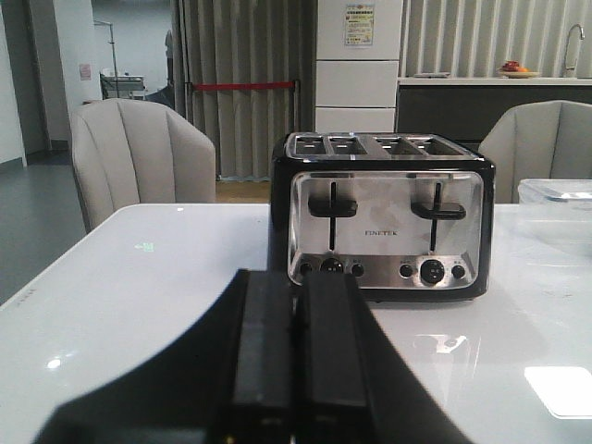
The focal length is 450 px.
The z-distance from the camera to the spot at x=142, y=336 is 47.9 cm.
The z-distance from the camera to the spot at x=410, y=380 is 7.9 cm.
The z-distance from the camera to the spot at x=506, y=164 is 165.9 cm.
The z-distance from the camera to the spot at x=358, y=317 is 9.7 cm.
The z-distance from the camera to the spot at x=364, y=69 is 330.1 cm.
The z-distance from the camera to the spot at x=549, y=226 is 75.5 cm.
